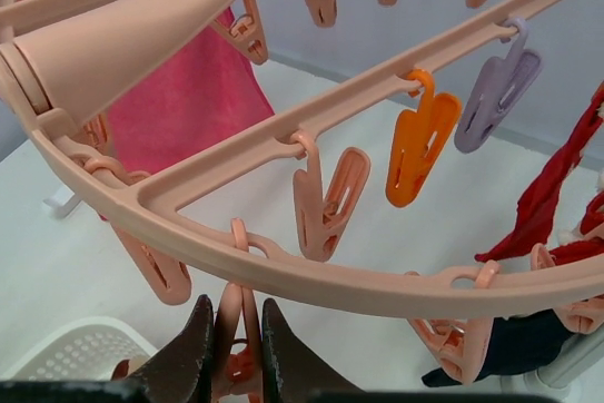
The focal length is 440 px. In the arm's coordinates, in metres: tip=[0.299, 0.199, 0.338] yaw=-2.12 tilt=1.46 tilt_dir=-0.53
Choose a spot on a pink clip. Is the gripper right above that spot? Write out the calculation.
Pink clip: pixel (239, 367)
Where the gripper would land: (241, 308)
Error right in the picture ≈ 0.001 m
Error up in the picture ≈ -0.023 m
Picture right, in the arm's axes = (cos(yaw), sin(yaw)) = (cos(-2.12), sin(-2.12)) = (-0.522, -0.853)
Picture up, in the arm's axes = (-sin(yaw), cos(yaw)) = (0.853, -0.522)
Move = error right × picture right + error up × picture up = 0.001 × (-0.522, -0.853) + (-0.023) × (0.853, -0.522) = (-0.020, 0.011) m
Target = tip + move = (0.299, 0.199) + (-0.020, 0.011) = (0.279, 0.210) m
Length of the move = √((-0.020)² + 0.011²) = 0.023 m
Lined up (within 0.02 m)? 0.023 ≥ 0.02, so no
